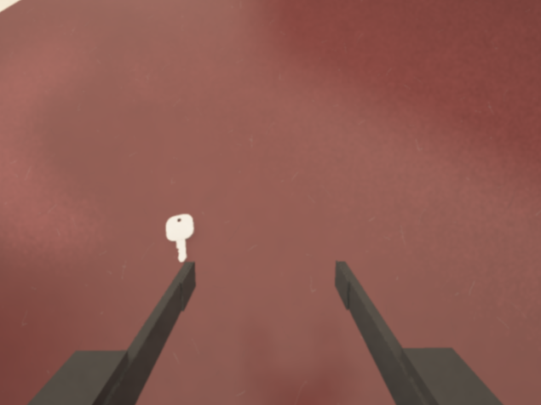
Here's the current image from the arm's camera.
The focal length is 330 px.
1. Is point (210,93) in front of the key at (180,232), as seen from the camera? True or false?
False
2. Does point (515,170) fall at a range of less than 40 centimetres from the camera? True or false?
True
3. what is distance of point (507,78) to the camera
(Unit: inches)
About 13.1 inches
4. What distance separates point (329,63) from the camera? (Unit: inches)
About 14.6 inches
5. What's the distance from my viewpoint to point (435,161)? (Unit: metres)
About 0.297 metres
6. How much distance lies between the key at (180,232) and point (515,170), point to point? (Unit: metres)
About 0.297 metres
